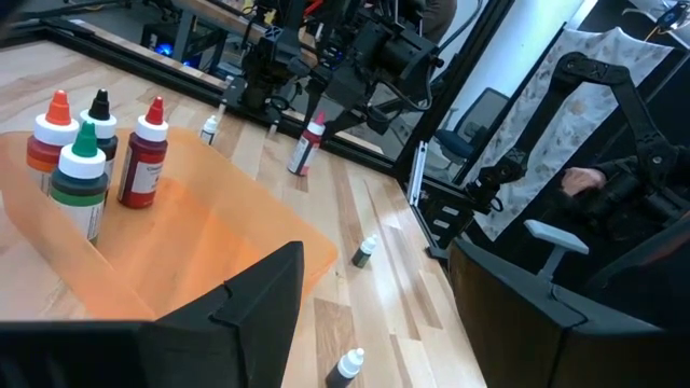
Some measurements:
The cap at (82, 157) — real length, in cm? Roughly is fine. The real-world length of the cap at (82, 157) comes to approximately 4 centimeters.
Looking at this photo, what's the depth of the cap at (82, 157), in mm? The z-distance from the camera to the cap at (82, 157) is 257 millimeters.
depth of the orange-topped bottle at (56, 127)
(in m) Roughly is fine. In this image, the depth of the orange-topped bottle at (56, 127) is roughly 0.27 meters.
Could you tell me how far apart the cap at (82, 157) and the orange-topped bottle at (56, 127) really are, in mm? Measured point to point, the cap at (82, 157) and the orange-topped bottle at (56, 127) are 42 millimeters apart.
